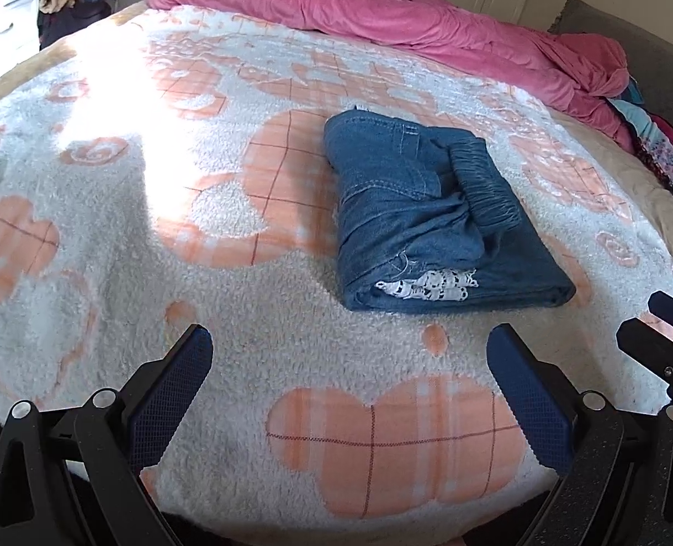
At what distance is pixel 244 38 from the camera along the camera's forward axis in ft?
1.620

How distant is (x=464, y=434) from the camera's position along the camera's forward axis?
17.0cm

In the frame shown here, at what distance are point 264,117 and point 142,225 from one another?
7.32 inches

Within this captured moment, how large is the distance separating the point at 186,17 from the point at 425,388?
0.752 metres

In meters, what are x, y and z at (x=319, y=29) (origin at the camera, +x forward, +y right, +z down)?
(0.665, -0.045, -0.582)

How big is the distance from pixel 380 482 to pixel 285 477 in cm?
4.8

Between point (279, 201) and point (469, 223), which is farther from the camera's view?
point (279, 201)

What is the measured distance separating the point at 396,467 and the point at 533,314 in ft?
0.490

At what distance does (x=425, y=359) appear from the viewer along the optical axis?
188 mm

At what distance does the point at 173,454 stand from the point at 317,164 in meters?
0.246

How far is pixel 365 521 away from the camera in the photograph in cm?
14.5

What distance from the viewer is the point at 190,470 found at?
134 mm

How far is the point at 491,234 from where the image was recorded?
8.40 inches

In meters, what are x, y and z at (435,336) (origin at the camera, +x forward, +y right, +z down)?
(0.199, 0.059, 0.040)

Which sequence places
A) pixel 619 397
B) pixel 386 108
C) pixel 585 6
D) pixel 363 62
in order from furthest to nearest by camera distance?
pixel 585 6
pixel 363 62
pixel 386 108
pixel 619 397

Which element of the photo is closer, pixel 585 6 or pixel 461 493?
pixel 461 493

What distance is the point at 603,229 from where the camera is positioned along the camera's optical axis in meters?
0.343

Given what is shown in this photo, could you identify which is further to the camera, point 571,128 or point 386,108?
point 571,128

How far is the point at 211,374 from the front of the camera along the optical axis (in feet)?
0.519

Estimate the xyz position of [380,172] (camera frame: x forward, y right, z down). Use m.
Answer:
(0.205, 0.028, -0.063)

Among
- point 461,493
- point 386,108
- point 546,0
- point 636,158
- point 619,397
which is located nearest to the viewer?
point 461,493

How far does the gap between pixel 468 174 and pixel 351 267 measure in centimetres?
12.3

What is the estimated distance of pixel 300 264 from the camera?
21.0 centimetres
